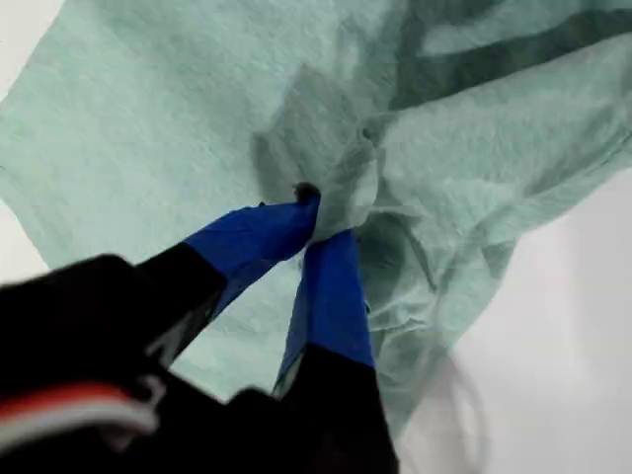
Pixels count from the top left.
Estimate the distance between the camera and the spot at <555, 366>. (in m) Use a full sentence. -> From the lens, the spot at <555, 366> is about 0.192 meters away.
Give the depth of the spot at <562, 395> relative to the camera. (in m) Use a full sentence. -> The distance between the lens and the spot at <562, 395> is 0.195 meters.
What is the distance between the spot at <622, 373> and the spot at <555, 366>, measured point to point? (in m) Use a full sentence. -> The actual distance between the spot at <622, 373> and the spot at <555, 366> is close to 0.023 meters.
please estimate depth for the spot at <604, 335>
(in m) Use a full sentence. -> The estimated depth of the spot at <604, 335> from the camera is 0.180 meters.
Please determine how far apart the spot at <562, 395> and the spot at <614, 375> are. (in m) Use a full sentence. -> The straight-line distance between the spot at <562, 395> and the spot at <614, 375> is 0.021 meters.
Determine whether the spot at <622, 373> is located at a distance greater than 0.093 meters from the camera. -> Yes
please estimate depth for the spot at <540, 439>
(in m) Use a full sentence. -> The z-distance from the camera to the spot at <540, 439> is 0.206 meters.
